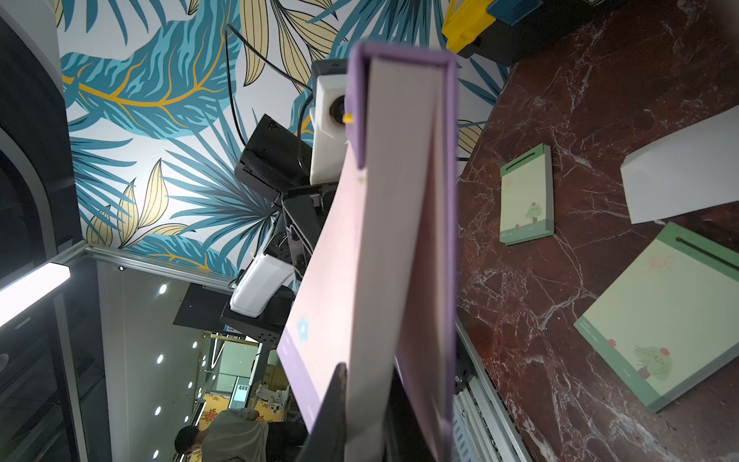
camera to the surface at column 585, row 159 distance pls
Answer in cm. Close to 37.4 cm.
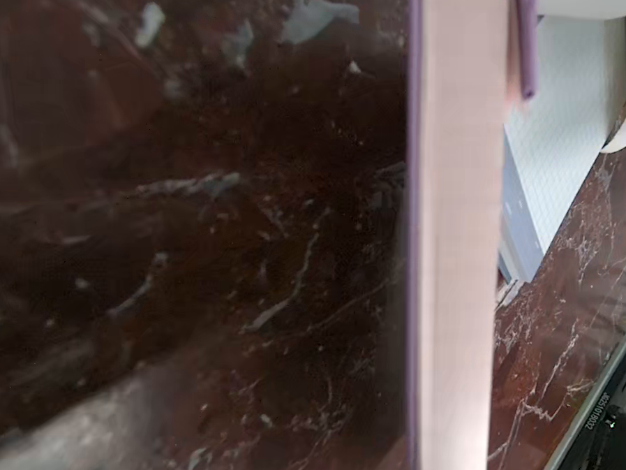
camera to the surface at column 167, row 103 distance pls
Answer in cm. Close to 10.9 cm.
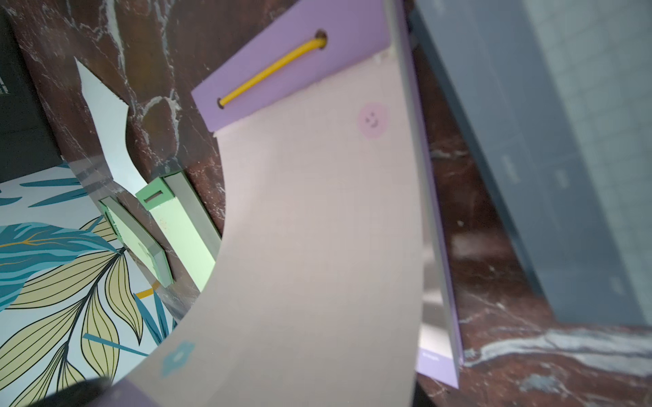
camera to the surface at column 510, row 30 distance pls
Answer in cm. Close to 4.7 cm.
